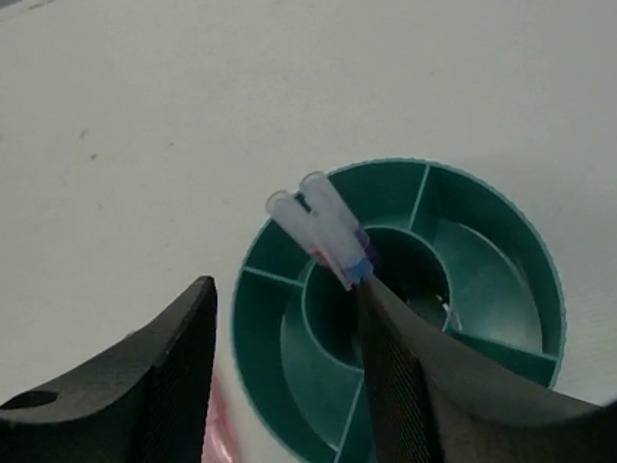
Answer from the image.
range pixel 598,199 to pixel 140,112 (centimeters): 34
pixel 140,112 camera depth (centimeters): 46
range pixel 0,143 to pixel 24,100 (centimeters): 4
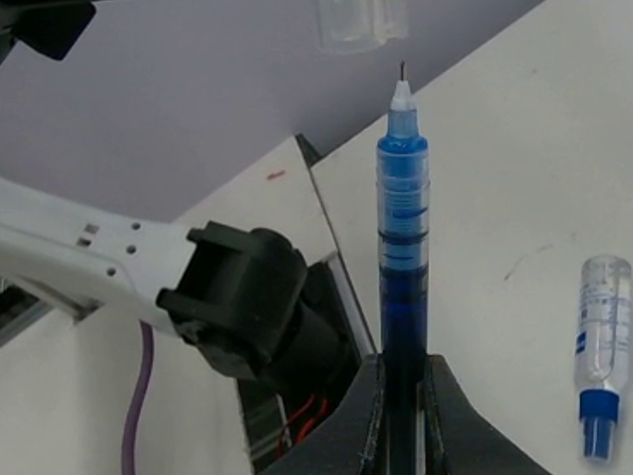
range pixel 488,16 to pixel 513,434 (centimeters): 45
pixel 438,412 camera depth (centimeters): 11
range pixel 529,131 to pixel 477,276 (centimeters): 14
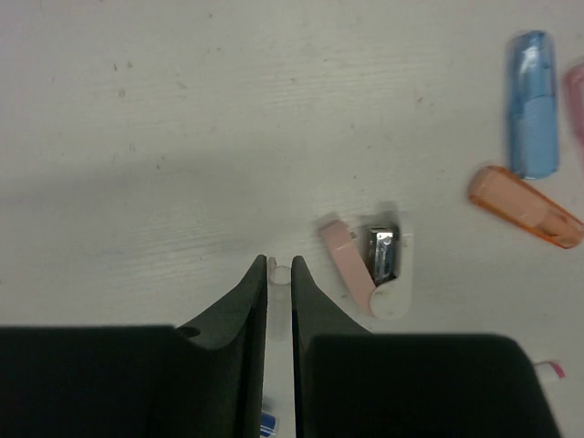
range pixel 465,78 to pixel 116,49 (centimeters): 20
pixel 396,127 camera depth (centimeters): 22
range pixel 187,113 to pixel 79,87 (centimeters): 6
